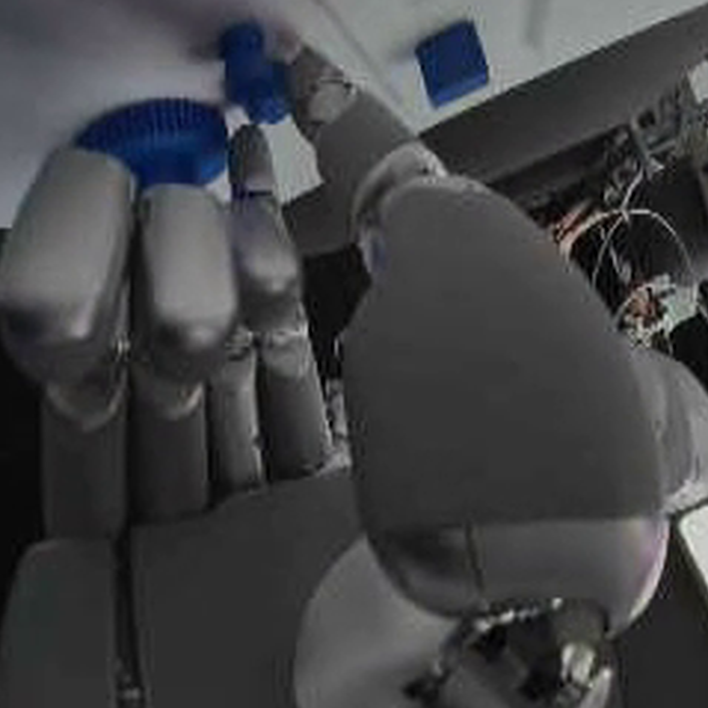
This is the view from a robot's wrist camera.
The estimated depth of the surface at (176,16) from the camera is 73 millimetres.
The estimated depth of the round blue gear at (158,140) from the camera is 103 millimetres.
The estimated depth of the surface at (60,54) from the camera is 65 millimetres.
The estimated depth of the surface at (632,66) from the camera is 236 millimetres.
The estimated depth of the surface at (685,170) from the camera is 869 millimetres.
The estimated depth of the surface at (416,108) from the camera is 178 millimetres.
